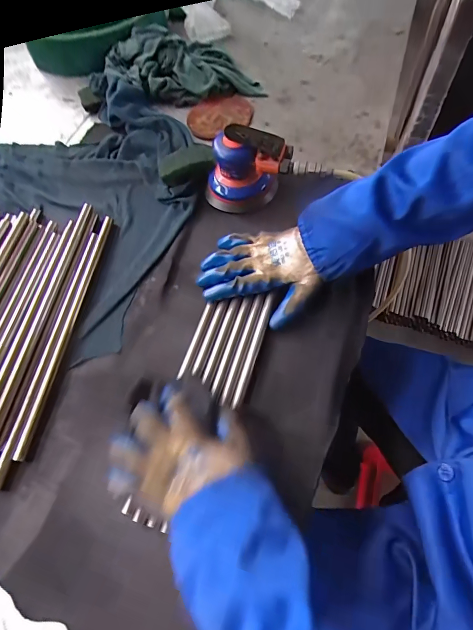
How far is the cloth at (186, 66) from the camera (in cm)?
69.7
